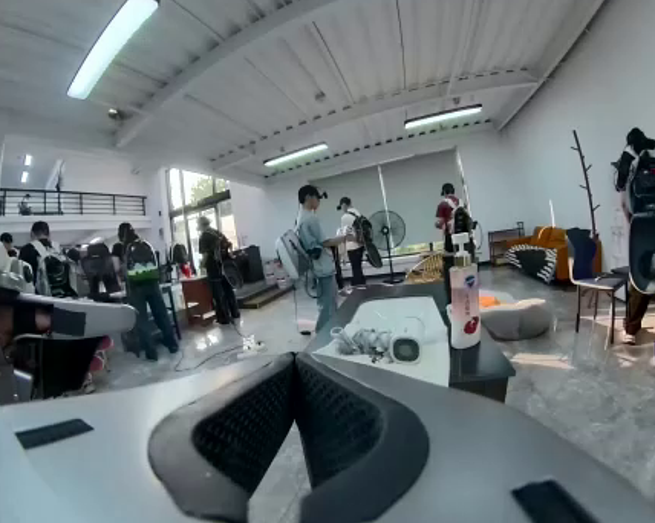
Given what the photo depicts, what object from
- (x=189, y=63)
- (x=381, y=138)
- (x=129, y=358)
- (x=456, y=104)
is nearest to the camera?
(x=189, y=63)

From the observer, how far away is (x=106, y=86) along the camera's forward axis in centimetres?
132.1

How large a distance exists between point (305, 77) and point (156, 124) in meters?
2.089

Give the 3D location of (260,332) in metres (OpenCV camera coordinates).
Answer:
(-0.853, 0.944, 2.888)

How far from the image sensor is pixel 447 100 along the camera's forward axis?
10.123ft

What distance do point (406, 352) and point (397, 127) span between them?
4621 mm

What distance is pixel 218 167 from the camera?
3998 mm

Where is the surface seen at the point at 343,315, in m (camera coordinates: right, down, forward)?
(0.063, 0.209, 0.888)

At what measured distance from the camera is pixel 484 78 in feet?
8.044

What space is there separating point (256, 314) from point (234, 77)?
11.043 feet

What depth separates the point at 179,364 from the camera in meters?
2.058

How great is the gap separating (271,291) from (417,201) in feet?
11.656

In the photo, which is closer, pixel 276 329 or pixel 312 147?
pixel 276 329

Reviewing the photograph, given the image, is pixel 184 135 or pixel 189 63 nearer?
pixel 189 63

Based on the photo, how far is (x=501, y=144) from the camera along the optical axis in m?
3.974

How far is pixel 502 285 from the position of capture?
9.975ft

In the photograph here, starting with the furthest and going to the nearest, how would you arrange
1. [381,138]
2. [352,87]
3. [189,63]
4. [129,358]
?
[381,138] → [352,87] → [129,358] → [189,63]

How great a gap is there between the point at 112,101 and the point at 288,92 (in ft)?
7.113

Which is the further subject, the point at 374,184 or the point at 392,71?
the point at 374,184

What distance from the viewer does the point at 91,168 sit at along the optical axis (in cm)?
300.8

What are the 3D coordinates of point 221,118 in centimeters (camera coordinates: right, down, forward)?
(-146.6, -202.0, 267.7)

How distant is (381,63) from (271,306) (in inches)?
157.98

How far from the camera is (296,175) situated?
16.250 ft
